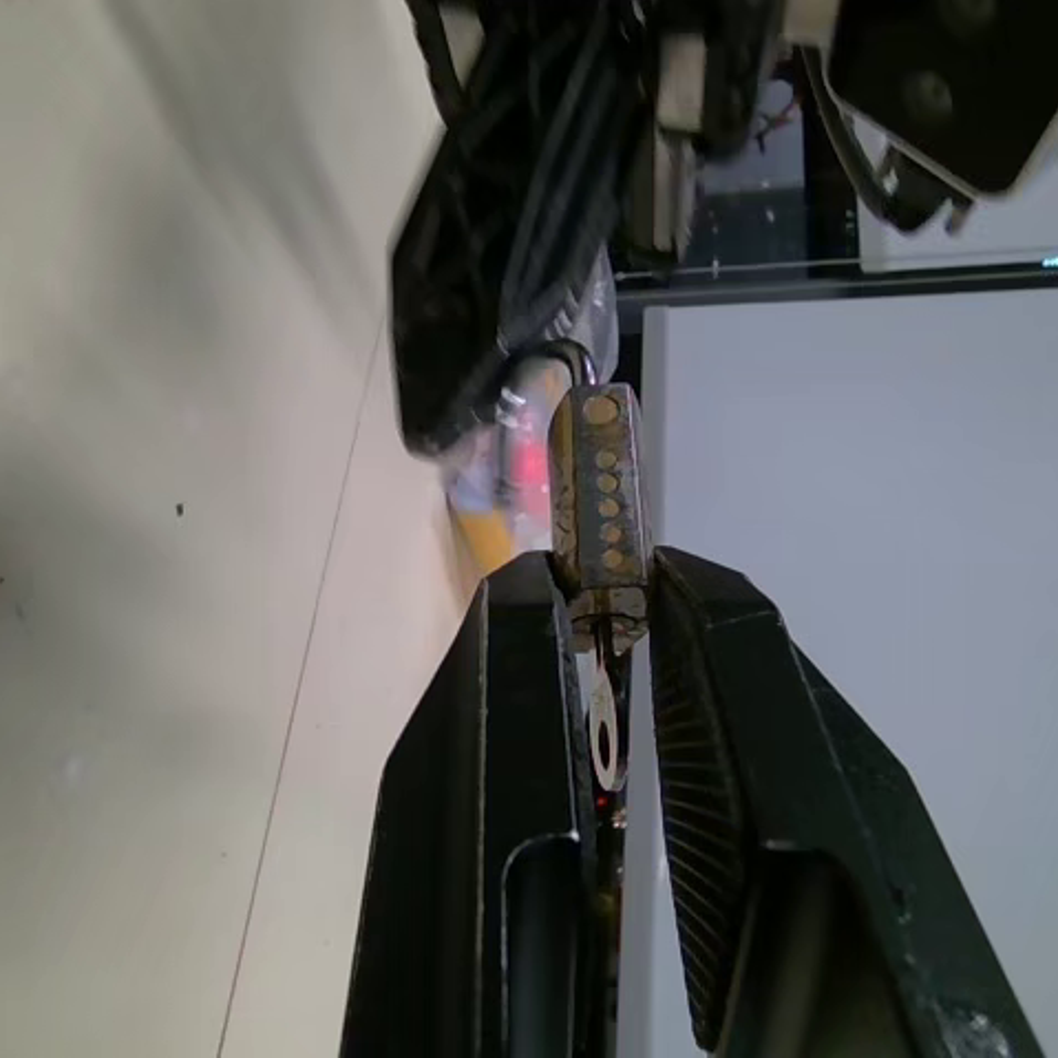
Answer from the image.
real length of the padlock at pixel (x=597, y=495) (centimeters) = 3
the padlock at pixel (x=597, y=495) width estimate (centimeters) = 1
